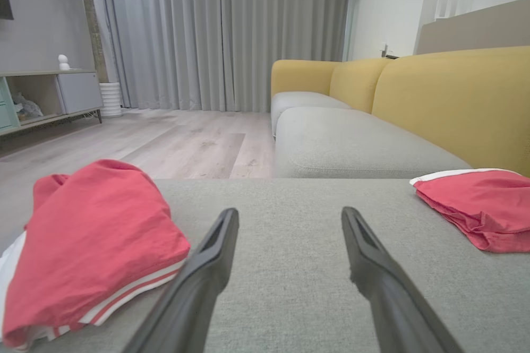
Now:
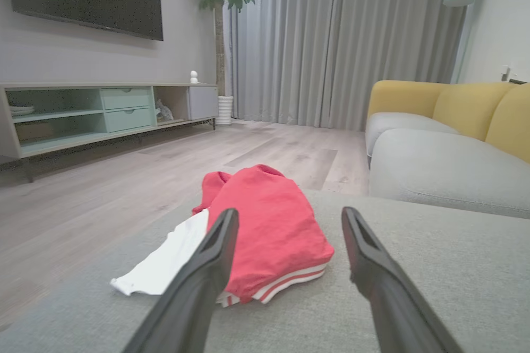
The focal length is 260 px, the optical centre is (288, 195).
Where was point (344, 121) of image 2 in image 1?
[250, 103]
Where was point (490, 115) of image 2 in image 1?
[373, 89]
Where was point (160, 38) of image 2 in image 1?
[8, 16]
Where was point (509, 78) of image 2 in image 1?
[386, 54]
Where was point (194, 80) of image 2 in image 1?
[64, 66]
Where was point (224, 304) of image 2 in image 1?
[50, 337]
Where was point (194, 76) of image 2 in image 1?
[64, 61]
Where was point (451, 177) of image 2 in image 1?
[336, 148]
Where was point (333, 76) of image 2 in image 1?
[231, 56]
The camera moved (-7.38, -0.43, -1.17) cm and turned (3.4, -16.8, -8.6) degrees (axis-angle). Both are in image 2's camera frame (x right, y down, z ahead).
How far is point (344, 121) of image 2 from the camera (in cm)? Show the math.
In image 1: (250, 103)
Lens distortion: small
Without the rotation = (250, 103) rotated by (-3.4, 16.8, 8.6) degrees = (339, 121)
Parallax in x = 339 - 344 = -5 px, too small to triangulate
Depth ≈ 359.6 cm
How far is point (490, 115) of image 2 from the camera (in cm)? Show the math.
In image 1: (373, 89)
Lens distortion: too large to triangulate
Depth ≈ 145.0 cm
